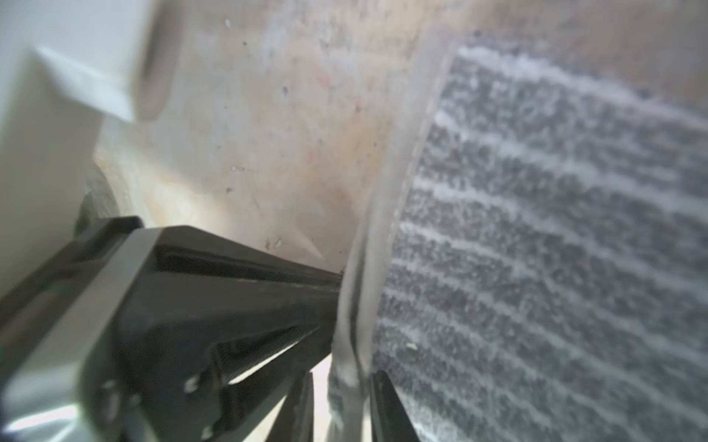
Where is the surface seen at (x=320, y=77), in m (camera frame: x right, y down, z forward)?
(-0.013, -0.061, 0.106)

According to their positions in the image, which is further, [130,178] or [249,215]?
[130,178]

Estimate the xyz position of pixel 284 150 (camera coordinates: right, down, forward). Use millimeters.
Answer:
(-33, -37, 124)

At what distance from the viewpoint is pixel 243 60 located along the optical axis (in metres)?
0.123

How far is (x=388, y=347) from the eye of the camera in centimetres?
10.0

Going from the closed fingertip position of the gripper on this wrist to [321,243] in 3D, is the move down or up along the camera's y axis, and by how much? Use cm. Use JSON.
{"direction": "up", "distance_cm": 4.3}

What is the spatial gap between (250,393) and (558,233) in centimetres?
11.2

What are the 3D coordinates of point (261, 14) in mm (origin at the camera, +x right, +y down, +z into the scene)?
(-40, -90, 112)

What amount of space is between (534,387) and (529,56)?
9.8cm

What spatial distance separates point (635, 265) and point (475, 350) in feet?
0.167

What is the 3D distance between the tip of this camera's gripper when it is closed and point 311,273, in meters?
0.040

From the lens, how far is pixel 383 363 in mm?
101

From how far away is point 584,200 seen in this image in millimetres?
67

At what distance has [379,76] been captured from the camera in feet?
0.311

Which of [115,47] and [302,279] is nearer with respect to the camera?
[115,47]

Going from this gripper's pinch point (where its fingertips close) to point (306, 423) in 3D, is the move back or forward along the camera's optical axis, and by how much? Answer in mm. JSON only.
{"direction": "back", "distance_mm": 19}

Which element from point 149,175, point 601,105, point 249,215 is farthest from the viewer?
point 149,175

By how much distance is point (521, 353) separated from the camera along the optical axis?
85 millimetres

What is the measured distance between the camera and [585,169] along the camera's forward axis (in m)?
0.066

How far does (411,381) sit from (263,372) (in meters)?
0.058

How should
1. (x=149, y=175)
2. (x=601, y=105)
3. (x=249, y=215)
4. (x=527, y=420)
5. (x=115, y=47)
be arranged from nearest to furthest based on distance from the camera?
(x=115, y=47) < (x=601, y=105) < (x=527, y=420) < (x=249, y=215) < (x=149, y=175)

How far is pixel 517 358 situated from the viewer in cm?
8.6

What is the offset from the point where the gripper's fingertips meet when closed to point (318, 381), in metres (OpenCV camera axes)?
(-0.020, 0.037, 0.059)

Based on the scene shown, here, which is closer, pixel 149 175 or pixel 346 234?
pixel 346 234

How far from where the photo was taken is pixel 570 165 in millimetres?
67

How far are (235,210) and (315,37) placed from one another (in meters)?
0.099

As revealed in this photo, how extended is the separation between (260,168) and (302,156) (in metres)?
0.030
